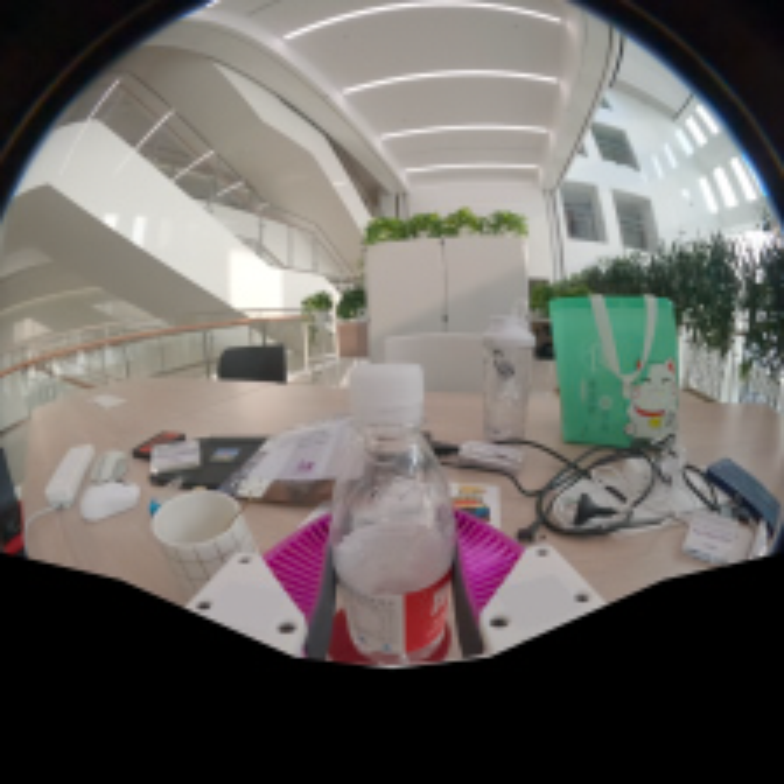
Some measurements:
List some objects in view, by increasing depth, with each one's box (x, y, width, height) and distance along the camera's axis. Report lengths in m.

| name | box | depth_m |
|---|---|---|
| white grid-patterned cup | [150, 490, 109, 105] | 0.208 |
| green tote bag | [550, 298, 129, 150] | 0.381 |
| black chair | [217, 346, 70, 39] | 1.483 |
| green potted plant | [483, 210, 45, 28] | 2.403 |
| green potted plant | [528, 276, 64, 42] | 2.422 |
| green potted plant | [441, 206, 42, 32] | 2.507 |
| green potted plant | [406, 214, 35, 24] | 2.629 |
| green potted plant | [364, 217, 46, 28] | 2.688 |
| green potted plant | [301, 290, 31, 36] | 3.138 |
| green potted plant | [336, 284, 32, 73] | 3.173 |

